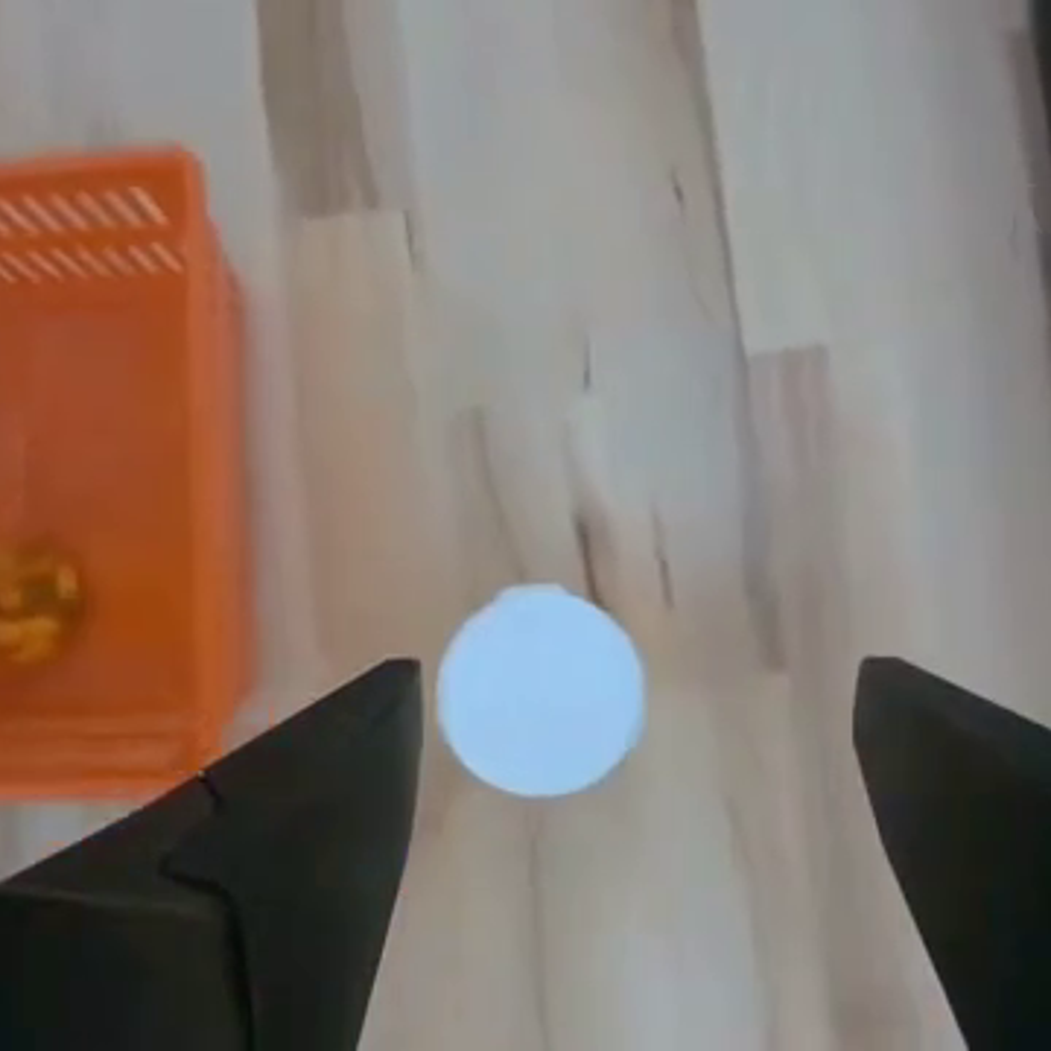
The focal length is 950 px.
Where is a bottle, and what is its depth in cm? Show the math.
Location: (541, 693)
Endpoints: (543, 585), (543, 798)
Size in the image = 798 − 585 = 213 px
Real size ≈ 4.6 cm
Depth = focal length × real size / size in the image = 950 × 4.6 / 213 = 20.5 cm
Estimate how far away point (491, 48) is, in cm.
28.1
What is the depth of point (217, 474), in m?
0.230
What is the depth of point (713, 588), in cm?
27.0
